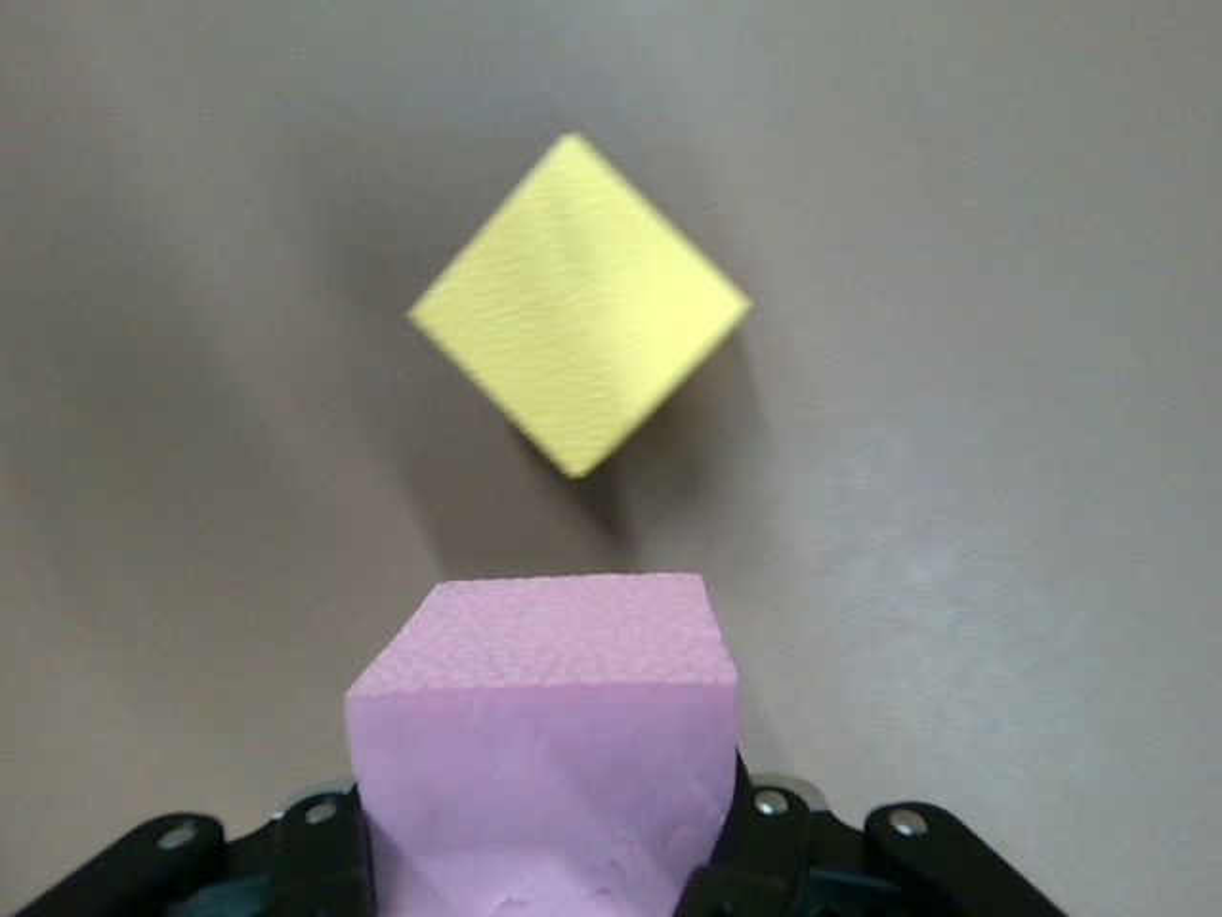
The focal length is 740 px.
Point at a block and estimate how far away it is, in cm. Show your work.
Position in the image: (545, 725)
Opposite edges: (350, 745), (736, 745)
Apparent size = 736 - 350 = 386 px
Actual size ≈ 6.0 cm
Distance from the camera = focal length · actual size / apparent size = 740 · 6.0 / 386 = 11.5 cm
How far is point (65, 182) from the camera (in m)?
0.261
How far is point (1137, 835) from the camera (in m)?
0.235
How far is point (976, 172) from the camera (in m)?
0.219
